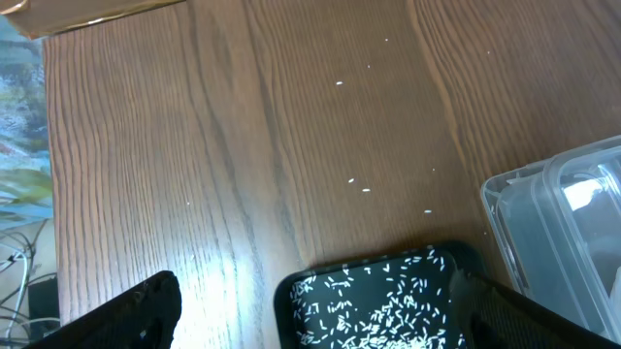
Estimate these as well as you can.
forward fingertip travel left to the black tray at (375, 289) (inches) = 6.2
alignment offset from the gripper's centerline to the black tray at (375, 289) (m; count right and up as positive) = (0.063, -0.166)
